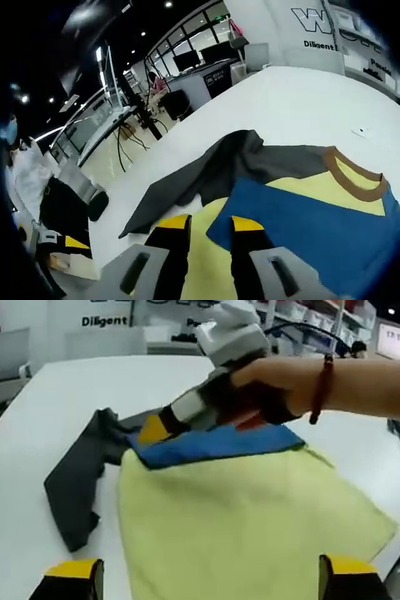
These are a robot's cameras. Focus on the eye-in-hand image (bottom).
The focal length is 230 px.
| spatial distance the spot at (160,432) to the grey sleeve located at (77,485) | 11.5 centimeters |
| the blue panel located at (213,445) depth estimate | 36.8 centimeters |
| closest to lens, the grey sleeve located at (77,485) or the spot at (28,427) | The grey sleeve located at (77,485) |
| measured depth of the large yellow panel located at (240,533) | 22.8 centimeters |
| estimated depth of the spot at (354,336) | 317.3 centimeters |
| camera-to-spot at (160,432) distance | 25.4 centimeters |
